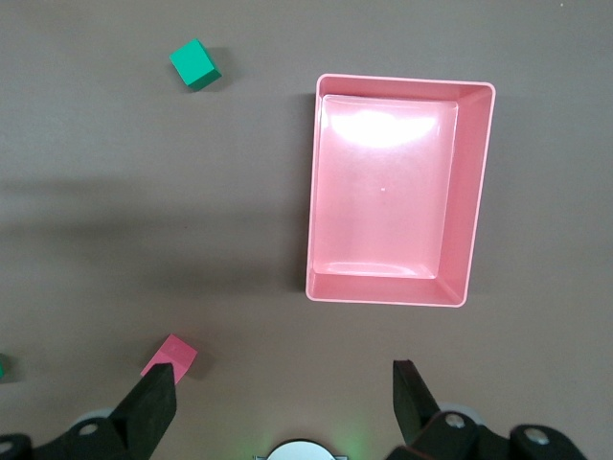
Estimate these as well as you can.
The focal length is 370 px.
Using the wrist camera's axes, express the position of the pink tray at <400, 143> relative to the pink cube at <175, 352> as left/right, up/down and forward/back distances. Answer in cm. 37.6 centimeters right, 34.9 centimeters up, 2.3 centimeters back
Which way along the image's horizontal axis does the pink tray at <400, 143> need to go to meet the green cube at <192, 61>? Reply with left or right. left
With the gripper camera view in mind, would the green cube at <192, 61> be wider than 10 centimeters? no
To bring the pink tray at <400, 143> over to the green cube at <192, 61>, does the robot need to move it down or up in the image? up
